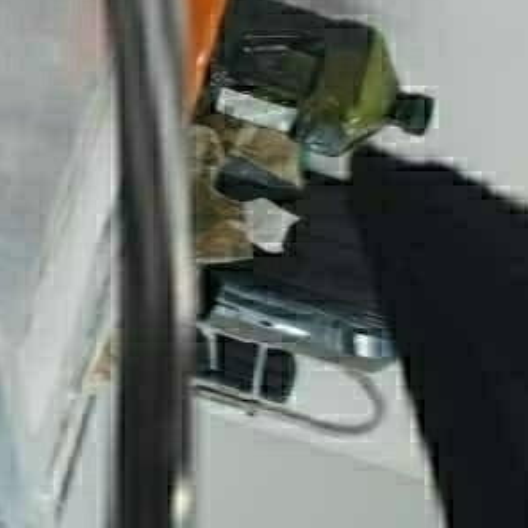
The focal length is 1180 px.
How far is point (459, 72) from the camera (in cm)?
128.0
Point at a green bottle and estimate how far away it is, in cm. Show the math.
Location: (304, 74)
Opposite edges: (306, 148), (341, 22)
Size in pixels = sqrt((341 - 306)^2 + (148 - 22)^2) = 131 px
True size ≈ 13.2 cm
Distance from the camera = focal length * true size / size in pixels = 1180 * 13.2 / 131 = 118.9 cm
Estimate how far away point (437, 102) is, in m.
1.337
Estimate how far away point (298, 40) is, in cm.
116.9
